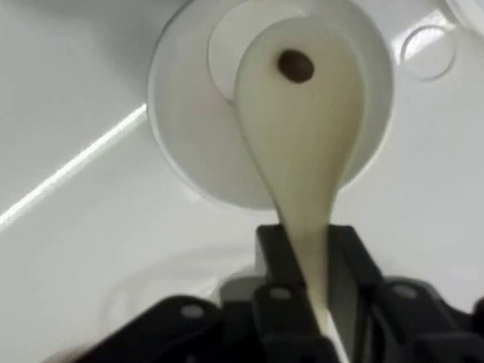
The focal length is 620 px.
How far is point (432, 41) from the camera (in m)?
0.32
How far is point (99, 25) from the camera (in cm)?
32.8
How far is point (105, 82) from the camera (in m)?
0.34
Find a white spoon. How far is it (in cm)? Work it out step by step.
Location: (301, 111)
Endpoints: (293, 18), (317, 306)
Size in the image = √((317 − 293)² + (306 − 18)²) = 289 px
Actual size ≈ 7.9 cm
Distance from the camera = focal length × actual size ÷ size in the image = 620 × 7.9 ÷ 289 = 16.9 cm
